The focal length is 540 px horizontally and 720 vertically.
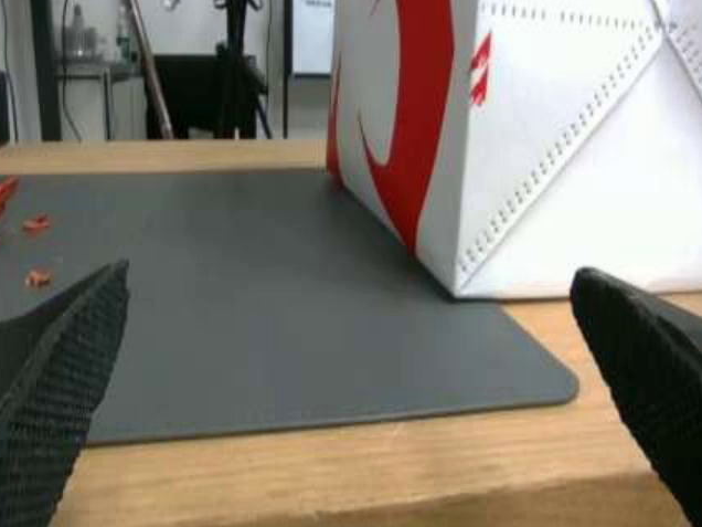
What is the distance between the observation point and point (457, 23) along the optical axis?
0.731 ft

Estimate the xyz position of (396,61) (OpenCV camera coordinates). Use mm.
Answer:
(23, -80, 284)

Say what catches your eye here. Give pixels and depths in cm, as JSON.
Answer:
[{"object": "bag", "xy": [612, 78], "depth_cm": 22.5}]

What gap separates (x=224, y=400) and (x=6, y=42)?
116.6 cm

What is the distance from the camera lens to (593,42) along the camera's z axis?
0.724 ft

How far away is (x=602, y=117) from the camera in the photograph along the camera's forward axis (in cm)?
22.7

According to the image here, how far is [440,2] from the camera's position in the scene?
0.236m

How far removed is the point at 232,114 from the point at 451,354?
2068 mm

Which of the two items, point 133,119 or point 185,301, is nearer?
point 185,301

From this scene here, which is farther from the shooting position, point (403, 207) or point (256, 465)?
point (403, 207)

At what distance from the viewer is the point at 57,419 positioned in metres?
0.083

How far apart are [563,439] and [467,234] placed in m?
0.084

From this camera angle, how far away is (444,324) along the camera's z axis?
214 millimetres

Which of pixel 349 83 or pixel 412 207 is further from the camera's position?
pixel 349 83

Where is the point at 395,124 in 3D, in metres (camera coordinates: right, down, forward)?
(0.023, -0.056, 0.292)

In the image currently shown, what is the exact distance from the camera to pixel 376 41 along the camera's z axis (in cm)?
30.9

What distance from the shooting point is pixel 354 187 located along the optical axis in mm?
384

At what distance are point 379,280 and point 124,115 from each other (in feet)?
6.873
